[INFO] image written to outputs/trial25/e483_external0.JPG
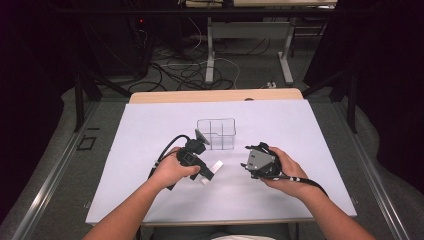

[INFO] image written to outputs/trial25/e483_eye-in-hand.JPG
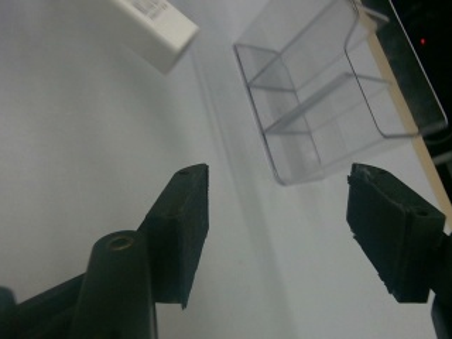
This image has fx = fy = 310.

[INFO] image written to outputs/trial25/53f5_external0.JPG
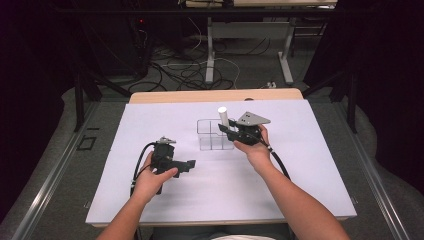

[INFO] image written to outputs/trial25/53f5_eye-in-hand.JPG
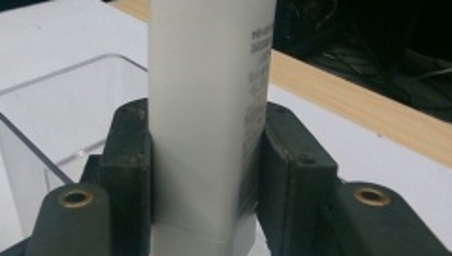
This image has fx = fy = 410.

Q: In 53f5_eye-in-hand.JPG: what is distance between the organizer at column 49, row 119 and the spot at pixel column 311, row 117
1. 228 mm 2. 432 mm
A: 1
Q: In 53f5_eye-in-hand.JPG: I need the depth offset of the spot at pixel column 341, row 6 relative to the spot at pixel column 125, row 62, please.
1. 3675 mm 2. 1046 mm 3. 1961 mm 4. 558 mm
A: 3
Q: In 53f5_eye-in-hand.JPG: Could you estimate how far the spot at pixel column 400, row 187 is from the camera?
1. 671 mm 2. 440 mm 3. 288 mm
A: 3
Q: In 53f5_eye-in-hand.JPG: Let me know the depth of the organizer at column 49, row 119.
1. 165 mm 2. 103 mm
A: 1
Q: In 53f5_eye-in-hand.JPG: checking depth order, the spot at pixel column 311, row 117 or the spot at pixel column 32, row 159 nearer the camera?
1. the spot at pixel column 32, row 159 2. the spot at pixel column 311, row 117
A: 1
